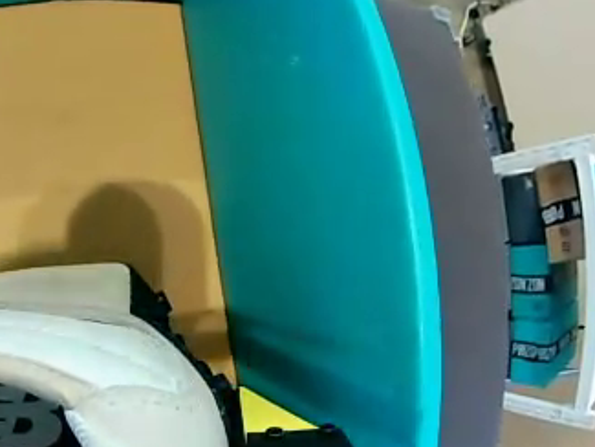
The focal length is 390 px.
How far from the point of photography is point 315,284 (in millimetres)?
131

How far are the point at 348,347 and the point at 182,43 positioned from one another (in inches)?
7.56

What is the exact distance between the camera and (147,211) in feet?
0.62

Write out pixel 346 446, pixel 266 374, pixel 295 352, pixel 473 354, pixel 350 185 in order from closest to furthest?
pixel 346 446, pixel 350 185, pixel 295 352, pixel 266 374, pixel 473 354

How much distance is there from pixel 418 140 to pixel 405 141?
9.38 inches

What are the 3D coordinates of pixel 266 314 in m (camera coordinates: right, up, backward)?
(-0.013, -0.039, -0.165)

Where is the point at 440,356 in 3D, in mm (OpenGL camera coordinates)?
(41, -35, -97)

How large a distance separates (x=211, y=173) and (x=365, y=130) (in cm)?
11.6

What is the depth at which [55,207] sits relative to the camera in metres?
0.16

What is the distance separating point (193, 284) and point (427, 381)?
138 millimetres

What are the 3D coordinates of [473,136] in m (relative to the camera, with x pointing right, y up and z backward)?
(0.187, 0.091, -0.367)

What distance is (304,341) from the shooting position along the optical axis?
0.460 feet

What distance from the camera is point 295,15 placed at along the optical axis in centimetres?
11.9

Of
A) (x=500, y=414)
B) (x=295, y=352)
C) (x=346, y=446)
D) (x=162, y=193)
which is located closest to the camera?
(x=346, y=446)

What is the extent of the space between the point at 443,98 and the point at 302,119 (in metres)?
0.28

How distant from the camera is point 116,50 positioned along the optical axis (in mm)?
186

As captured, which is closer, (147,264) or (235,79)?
(235,79)

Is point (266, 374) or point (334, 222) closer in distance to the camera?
point (334, 222)

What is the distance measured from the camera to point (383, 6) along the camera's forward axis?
325mm

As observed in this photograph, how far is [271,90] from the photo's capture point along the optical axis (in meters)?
0.14

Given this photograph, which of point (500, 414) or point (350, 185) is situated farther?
point (500, 414)

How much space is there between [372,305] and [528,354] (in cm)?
127.9

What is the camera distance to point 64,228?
16.5cm
